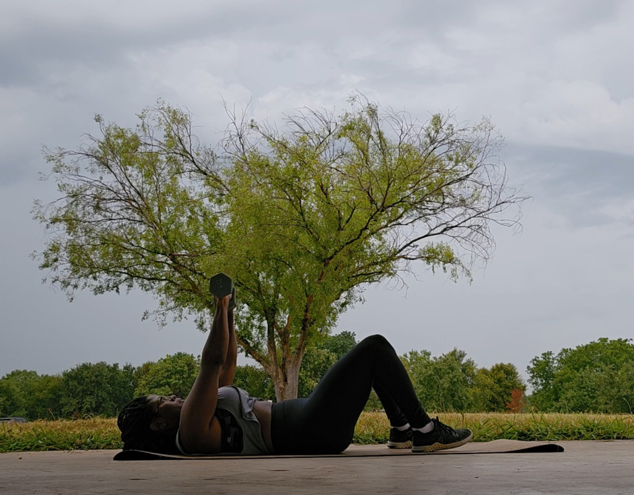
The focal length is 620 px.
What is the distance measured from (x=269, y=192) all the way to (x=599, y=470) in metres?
12.9

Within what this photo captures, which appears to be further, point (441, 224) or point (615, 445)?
point (441, 224)

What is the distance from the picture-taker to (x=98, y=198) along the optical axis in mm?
16438

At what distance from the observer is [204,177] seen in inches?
693

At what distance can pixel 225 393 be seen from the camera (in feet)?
11.7

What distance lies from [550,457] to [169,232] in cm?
1349

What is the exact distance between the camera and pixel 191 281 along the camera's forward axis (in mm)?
16125

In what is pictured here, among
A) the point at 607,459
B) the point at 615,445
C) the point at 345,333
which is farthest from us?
the point at 345,333

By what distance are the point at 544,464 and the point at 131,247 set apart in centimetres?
1444

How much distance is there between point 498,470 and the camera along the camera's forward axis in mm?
2746

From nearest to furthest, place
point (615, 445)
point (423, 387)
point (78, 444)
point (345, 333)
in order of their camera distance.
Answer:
point (615, 445), point (78, 444), point (423, 387), point (345, 333)

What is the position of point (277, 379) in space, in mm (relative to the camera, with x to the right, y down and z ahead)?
(-1040, 3504, 16531)

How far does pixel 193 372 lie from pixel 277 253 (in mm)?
8305

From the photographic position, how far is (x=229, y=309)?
152 inches

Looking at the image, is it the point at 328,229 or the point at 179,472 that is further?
the point at 328,229

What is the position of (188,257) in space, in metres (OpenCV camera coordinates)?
(-3.24, 0.24, 15.73)

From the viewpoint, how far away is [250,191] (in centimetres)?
1526

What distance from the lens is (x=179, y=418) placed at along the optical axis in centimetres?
366

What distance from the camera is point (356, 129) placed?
15.7 m

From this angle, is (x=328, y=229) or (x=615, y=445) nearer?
(x=615, y=445)

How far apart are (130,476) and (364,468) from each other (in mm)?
1055

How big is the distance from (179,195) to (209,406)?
554 inches

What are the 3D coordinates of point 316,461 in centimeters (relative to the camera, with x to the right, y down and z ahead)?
(-1, 114, 333)
